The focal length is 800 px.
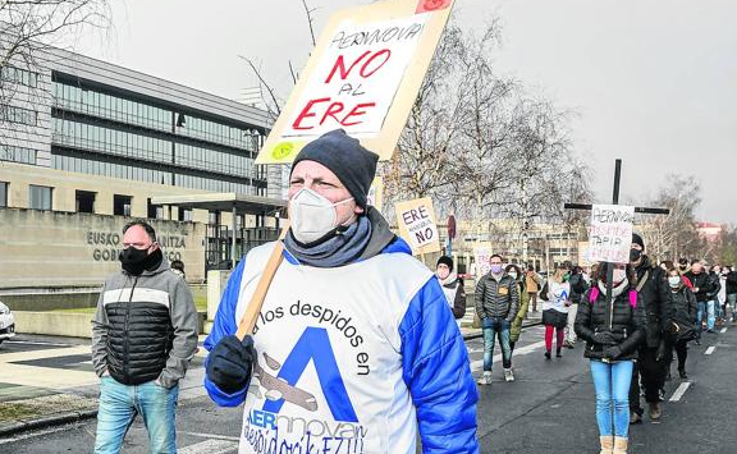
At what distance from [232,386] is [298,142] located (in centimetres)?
180

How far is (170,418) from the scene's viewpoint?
4.91m

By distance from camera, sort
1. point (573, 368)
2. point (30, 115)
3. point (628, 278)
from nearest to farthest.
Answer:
point (628, 278)
point (30, 115)
point (573, 368)

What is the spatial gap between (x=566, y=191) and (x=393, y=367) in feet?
122

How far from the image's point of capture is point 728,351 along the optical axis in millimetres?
16816

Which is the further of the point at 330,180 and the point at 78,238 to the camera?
the point at 78,238

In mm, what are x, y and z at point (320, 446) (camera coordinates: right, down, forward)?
(-135, 619, 2247)

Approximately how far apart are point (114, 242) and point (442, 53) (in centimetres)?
1353

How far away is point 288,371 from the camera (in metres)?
2.29

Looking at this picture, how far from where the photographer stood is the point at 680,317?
11663 mm

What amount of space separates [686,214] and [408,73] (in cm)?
8006

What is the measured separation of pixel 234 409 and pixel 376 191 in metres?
4.26

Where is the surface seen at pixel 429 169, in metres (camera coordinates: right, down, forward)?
(1.88, -1.78, 24.67)

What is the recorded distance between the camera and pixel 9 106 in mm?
9491

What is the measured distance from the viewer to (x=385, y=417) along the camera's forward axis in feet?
7.42

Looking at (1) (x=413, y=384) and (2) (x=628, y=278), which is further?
(2) (x=628, y=278)

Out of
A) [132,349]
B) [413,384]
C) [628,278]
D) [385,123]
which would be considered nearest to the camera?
[413,384]

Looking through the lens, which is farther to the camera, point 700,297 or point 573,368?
point 700,297

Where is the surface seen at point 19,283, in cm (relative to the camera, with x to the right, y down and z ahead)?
(-1108, 179, 2555)

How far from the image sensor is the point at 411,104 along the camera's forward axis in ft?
12.4

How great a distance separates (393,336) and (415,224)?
41.1 feet

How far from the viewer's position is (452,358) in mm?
2321

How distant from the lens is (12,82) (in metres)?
9.15
